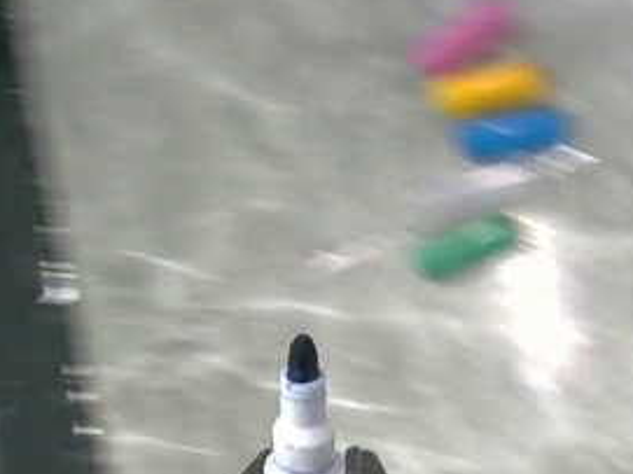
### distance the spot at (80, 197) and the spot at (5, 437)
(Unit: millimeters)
Around 106 mm.

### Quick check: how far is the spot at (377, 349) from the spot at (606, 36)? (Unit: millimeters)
My estimate is 118 mm.

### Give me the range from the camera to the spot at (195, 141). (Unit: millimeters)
Looks like 357 mm.

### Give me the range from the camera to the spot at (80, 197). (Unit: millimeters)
The spot at (80, 197) sits about 387 mm away.

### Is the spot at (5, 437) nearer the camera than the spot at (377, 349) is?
Nope.

